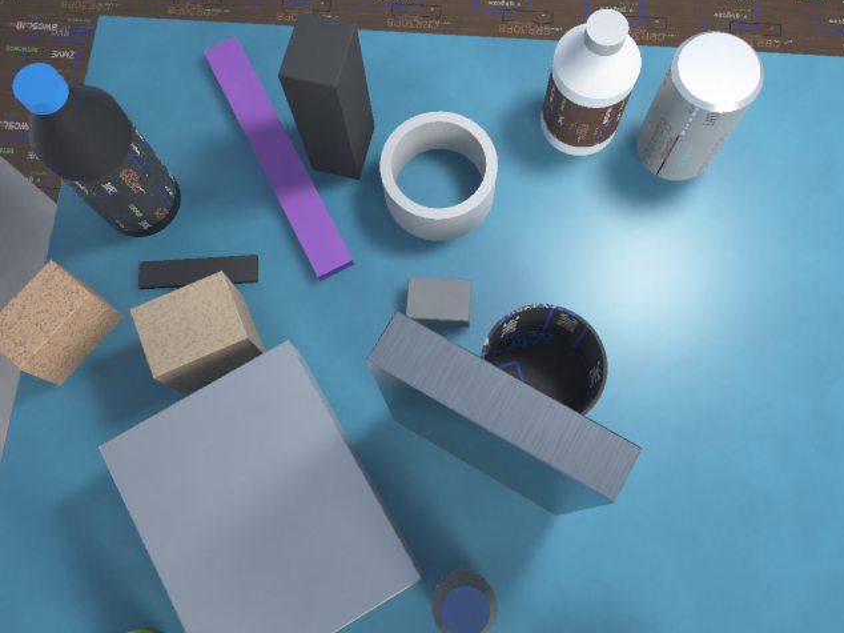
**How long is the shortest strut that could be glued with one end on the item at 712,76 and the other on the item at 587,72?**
about 18 millimetres

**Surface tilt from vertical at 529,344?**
about 90 degrees

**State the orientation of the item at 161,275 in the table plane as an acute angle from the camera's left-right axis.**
about 3 degrees

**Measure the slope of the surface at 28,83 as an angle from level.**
about 0 degrees

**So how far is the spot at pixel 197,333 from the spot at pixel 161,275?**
about 103 millimetres

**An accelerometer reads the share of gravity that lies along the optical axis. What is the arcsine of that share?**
about 75 degrees

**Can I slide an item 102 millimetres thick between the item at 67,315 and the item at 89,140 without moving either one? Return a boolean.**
false

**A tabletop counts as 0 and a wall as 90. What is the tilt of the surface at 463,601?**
about 0 degrees

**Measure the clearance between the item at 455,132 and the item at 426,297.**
about 39 millimetres

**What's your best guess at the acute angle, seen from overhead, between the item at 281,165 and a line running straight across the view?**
about 63 degrees

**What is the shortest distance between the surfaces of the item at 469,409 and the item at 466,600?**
about 66 millimetres

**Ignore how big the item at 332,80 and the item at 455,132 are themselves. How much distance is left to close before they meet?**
about 22 millimetres

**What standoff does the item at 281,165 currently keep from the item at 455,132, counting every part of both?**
about 47 millimetres

